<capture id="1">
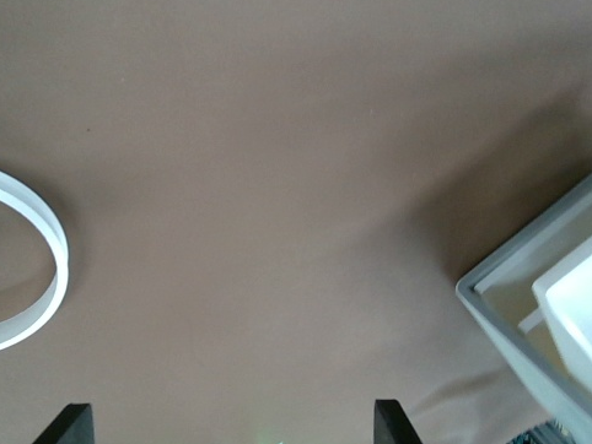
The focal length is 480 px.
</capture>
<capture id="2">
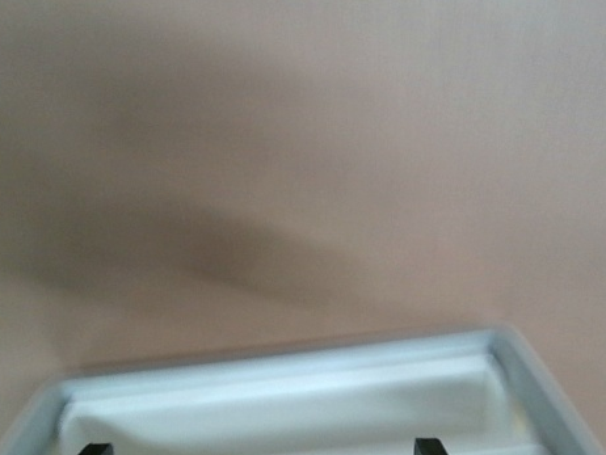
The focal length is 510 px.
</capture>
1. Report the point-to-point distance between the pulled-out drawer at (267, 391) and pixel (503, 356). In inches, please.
about 5.3 in
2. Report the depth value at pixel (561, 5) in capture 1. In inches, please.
about 16.0 in
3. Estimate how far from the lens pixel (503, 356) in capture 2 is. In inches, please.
about 11.0 in
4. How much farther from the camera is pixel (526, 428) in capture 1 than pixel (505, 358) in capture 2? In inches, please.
23.0 in
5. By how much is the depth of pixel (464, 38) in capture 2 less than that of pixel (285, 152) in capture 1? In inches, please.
5.6 in
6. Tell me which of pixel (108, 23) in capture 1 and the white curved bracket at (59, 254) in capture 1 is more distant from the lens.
the white curved bracket at (59, 254) in capture 1
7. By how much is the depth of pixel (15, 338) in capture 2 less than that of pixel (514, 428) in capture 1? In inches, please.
21.0 in
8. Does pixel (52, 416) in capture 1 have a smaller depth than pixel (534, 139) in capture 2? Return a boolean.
false
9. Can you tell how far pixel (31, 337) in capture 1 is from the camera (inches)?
about 15.1 in
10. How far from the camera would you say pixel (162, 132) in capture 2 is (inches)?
about 10.1 in
